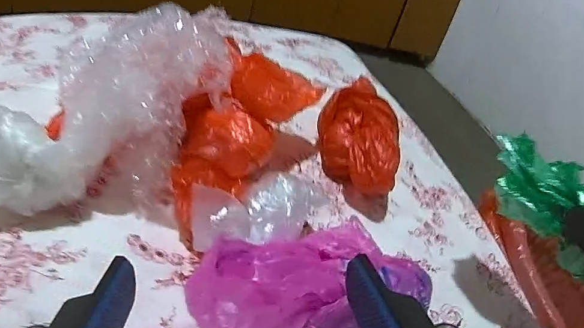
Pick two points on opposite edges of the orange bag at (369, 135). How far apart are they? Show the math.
Actual size ≈ 5.9 cm
Opposite edges: (318, 138), (398, 134)
Size in the image = √((398 - 318)² + (138 - 134)²) = 80 px
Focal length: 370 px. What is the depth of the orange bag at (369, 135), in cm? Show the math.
Depth = focal length × actual size / size in the image = 370 × 5.9 / 80 = 27.3 cm
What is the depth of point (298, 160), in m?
0.273
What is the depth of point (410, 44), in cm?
187.9
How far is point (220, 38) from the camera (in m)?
0.179
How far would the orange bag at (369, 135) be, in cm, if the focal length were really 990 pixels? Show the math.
Depth = focal length × actual size / size in the image = 990 × 5.9 / 80 = 73.0 cm
